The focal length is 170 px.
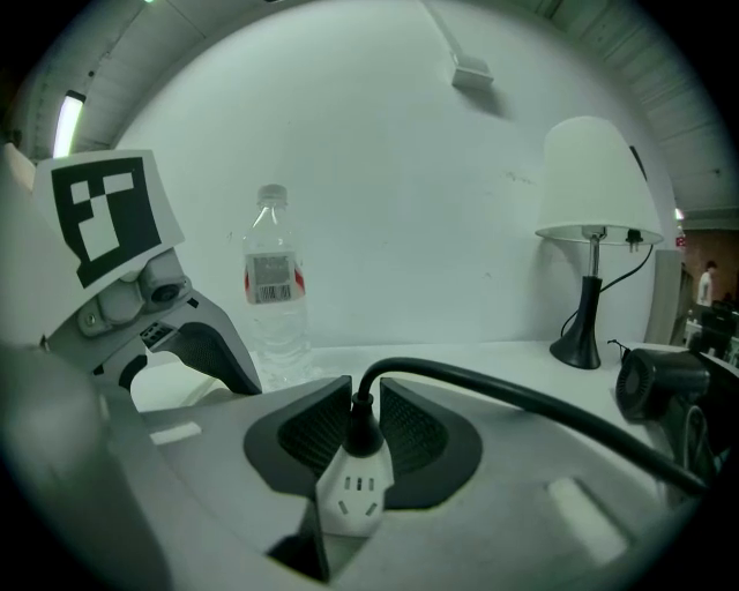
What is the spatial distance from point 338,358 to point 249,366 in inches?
5.61

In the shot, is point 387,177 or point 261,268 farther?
point 387,177

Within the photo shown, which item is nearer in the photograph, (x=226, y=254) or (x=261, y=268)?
(x=261, y=268)

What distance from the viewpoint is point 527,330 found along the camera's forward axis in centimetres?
26.5

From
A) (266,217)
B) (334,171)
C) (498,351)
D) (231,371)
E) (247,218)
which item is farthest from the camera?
(247,218)

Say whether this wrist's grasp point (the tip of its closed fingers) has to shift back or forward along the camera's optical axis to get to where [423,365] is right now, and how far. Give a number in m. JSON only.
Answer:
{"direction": "back", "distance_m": 0.030}

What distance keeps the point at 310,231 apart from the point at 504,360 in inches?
14.88

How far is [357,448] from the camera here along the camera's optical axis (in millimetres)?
97

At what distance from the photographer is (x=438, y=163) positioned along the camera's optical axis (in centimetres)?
24.5

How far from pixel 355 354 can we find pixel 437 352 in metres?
0.133

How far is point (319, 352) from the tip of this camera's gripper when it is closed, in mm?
192

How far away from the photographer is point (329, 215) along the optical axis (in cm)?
27.8

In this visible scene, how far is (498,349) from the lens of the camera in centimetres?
25.1

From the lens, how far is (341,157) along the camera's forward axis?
0.260m

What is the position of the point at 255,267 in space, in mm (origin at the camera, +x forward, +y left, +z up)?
(147, 104, 24)

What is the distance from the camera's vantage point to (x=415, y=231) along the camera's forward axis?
26.8 cm

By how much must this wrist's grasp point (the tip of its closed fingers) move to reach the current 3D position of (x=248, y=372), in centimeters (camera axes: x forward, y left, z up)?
(2.4, 9.8, -1.8)

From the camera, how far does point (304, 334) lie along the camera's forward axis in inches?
7.33

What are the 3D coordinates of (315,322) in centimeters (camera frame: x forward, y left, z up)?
(30.9, 9.3, -5.4)

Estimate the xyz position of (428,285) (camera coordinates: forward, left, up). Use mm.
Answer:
(278, -103, 12)

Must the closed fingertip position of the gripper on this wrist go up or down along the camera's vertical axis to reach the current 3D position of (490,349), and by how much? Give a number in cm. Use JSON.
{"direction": "down", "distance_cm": 4.4}

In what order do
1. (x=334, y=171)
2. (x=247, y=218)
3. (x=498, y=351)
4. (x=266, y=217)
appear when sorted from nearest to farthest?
(x=266, y=217)
(x=498, y=351)
(x=334, y=171)
(x=247, y=218)

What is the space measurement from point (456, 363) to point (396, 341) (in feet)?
0.350

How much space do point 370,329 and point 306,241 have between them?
0.189m

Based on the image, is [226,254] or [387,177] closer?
[387,177]

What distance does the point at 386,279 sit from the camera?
285mm

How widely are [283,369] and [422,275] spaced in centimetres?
24.0
